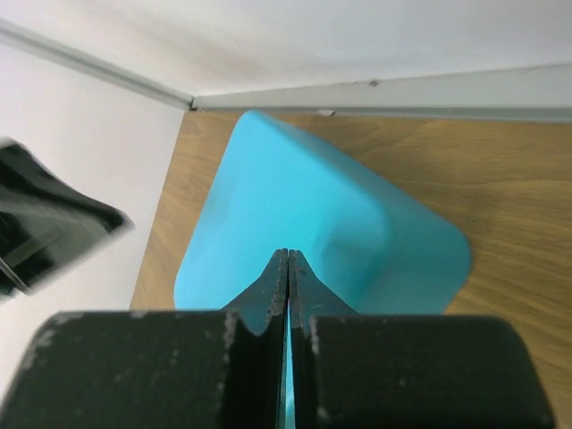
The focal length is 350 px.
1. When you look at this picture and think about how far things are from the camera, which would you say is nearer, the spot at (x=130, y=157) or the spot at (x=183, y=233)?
the spot at (x=183, y=233)
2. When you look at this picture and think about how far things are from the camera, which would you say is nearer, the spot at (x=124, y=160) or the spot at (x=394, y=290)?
the spot at (x=394, y=290)
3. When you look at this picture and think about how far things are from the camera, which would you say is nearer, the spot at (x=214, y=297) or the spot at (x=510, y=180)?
the spot at (x=510, y=180)
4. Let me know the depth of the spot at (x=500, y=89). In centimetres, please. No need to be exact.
~20 centimeters
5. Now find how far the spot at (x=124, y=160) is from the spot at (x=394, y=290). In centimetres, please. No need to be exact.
~68 centimeters
